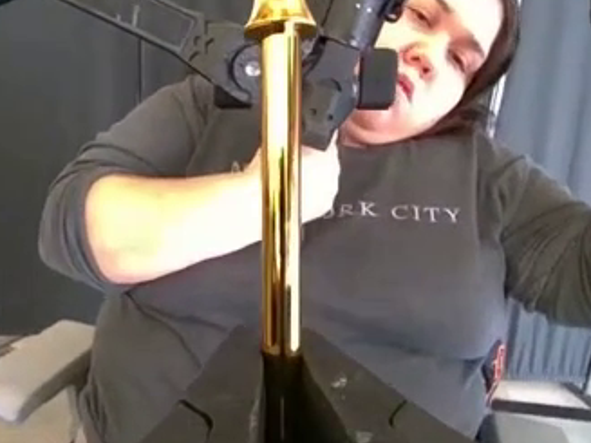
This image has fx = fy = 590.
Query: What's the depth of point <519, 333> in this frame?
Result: 2.049 m
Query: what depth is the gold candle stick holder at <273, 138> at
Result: 0.096 m
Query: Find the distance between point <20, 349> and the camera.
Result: 0.777 m
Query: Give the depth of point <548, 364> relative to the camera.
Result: 2.092 m
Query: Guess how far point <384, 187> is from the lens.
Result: 0.679 m
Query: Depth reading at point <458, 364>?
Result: 0.665 m
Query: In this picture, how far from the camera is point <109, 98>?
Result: 1.819 m
